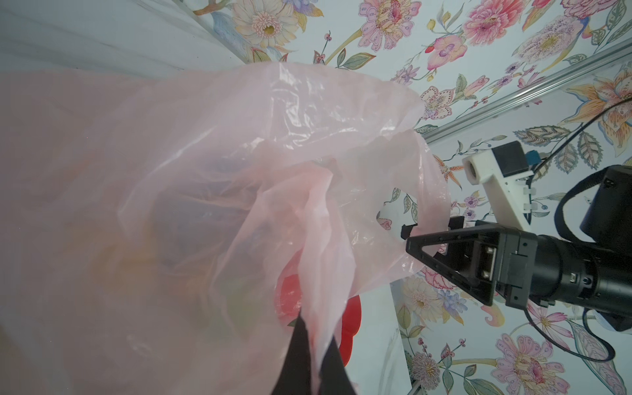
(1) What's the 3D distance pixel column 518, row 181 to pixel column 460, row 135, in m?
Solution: Looks like 0.712m.
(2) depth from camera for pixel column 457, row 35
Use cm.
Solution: Roughly 55.2cm.
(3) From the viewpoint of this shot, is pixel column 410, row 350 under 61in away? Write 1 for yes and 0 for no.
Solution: 1
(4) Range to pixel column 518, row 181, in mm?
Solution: It's 219mm away.
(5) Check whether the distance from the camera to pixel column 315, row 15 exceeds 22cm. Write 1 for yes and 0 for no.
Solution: 1
